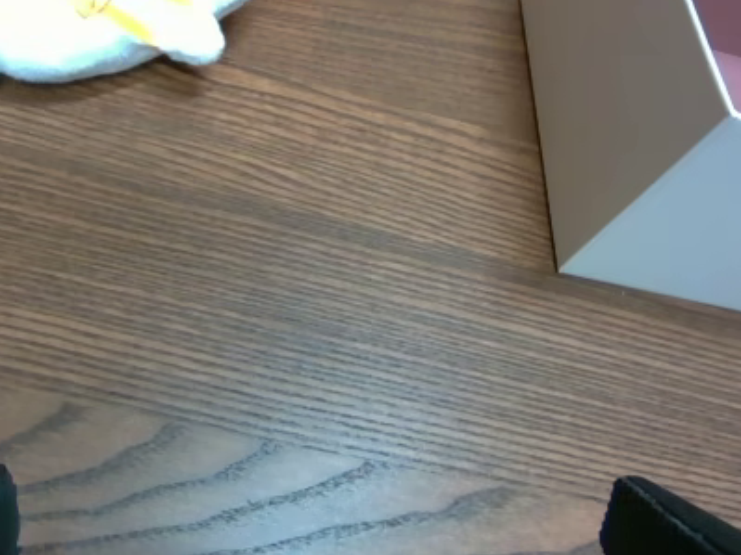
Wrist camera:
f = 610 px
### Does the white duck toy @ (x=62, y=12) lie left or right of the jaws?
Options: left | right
left

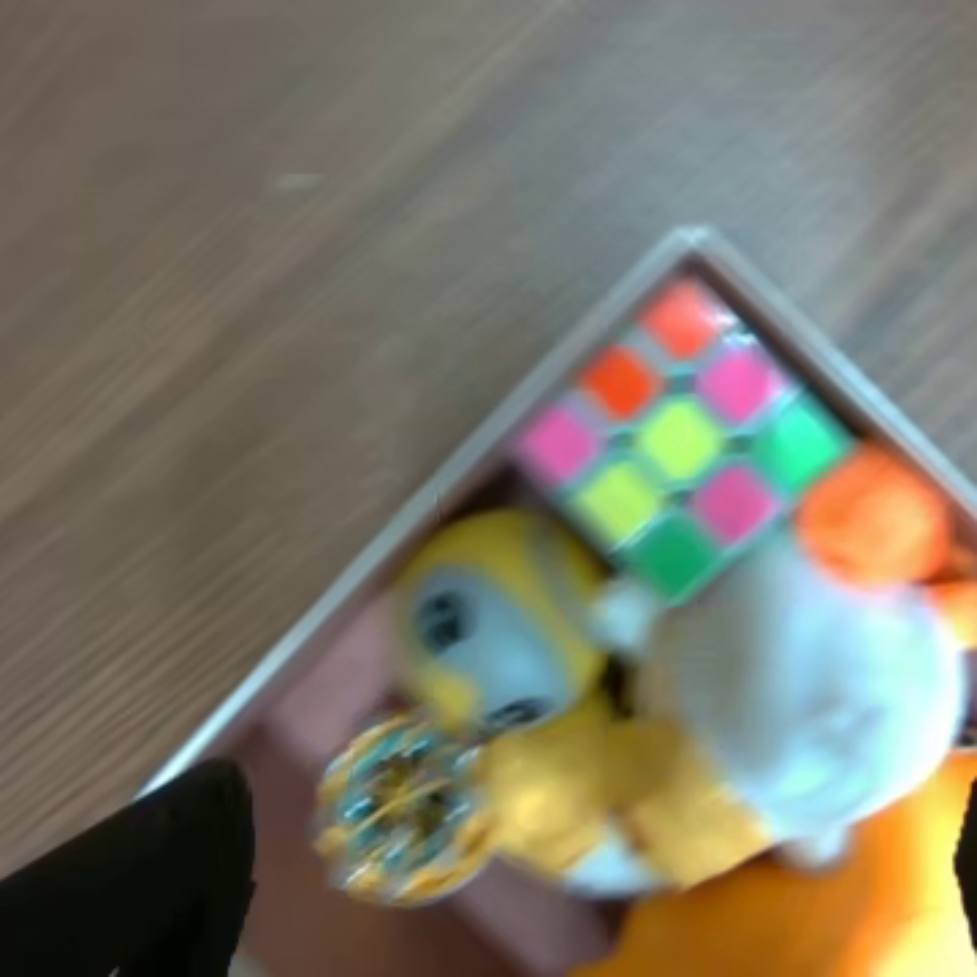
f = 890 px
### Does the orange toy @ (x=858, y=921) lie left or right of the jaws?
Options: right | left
right

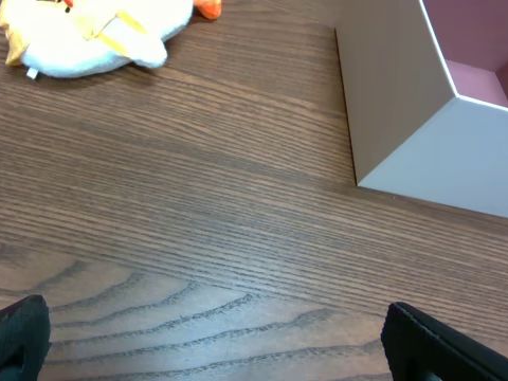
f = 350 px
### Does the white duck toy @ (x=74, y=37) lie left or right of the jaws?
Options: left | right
left

